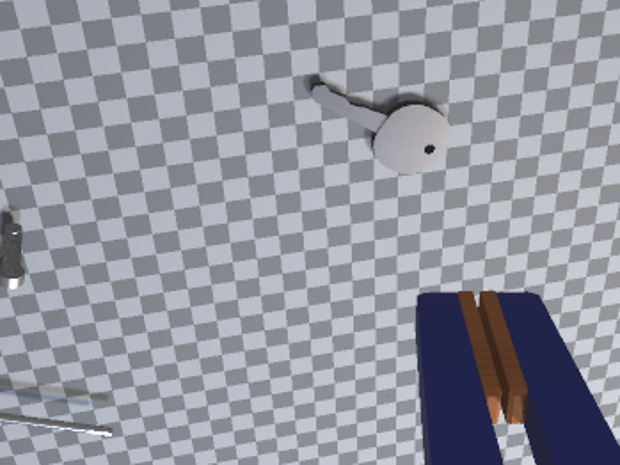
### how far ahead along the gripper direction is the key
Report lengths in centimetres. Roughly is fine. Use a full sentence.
Measured along the approach axis, the fingertips are short of the key by 19 cm.

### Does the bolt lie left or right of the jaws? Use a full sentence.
The bolt lies to the gripper's left.

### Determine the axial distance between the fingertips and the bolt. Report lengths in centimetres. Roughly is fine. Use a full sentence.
In the pointing direction, the distance still to close between the jaws and the bolt is 16 cm.

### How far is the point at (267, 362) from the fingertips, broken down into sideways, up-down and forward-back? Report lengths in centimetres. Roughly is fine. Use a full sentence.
The hand-frame displacement from the fingertips to the point at (267, 362) is 4 cm left, 16 cm down and 20 cm forward.

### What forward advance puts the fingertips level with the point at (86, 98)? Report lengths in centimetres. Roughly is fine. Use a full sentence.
Along the gripper's pointing direction, the point at (86, 98) lies ahead of the fingertips by 17 cm.

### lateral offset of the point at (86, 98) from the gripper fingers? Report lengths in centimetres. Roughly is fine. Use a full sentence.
For the fingers to line up with the point at (86, 98), the hand should shift 9 cm left.

